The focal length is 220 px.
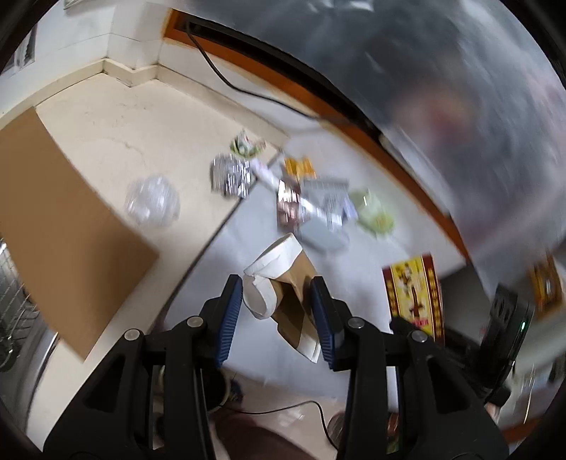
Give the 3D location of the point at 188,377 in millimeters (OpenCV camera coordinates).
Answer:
(-27, 46, 49)

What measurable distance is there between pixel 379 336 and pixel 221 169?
1.013 feet

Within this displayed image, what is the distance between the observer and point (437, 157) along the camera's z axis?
309 mm

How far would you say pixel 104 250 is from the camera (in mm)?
193

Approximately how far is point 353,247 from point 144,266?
369 millimetres

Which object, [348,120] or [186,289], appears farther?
[348,120]

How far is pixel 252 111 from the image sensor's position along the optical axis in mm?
423

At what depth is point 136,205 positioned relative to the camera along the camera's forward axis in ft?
0.818

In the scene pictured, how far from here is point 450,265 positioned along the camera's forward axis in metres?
0.495

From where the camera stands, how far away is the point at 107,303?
0.169 metres

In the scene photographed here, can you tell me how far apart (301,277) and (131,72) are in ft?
1.909

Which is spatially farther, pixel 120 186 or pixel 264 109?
pixel 264 109

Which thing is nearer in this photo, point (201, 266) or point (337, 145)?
point (201, 266)

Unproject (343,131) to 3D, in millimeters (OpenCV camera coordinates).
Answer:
(130, -180, 387)

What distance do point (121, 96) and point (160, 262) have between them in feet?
1.331

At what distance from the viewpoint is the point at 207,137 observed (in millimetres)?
384

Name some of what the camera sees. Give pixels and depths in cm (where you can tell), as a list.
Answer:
- box (414, 294): 20.6 cm
- beige counter (106, 124): 28.1 cm
- cardboard sheet (53, 230)
- clear plastic tub (152, 202)
- white table (354, 269): 39.0 cm
- black cable (222, 76)

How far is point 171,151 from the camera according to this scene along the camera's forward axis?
324mm
